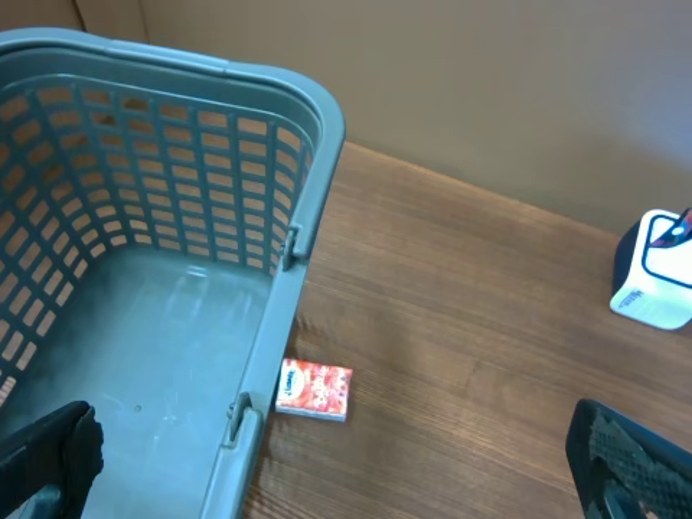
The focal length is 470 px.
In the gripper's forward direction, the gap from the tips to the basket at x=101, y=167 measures 379 mm.
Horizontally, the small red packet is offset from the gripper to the left.
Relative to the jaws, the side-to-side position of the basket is 230 mm to the left.
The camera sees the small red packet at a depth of 479 mm.
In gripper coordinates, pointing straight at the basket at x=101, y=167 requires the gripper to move down.
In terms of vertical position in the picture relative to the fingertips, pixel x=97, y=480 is further down.
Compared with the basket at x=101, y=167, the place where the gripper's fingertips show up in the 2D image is lower.
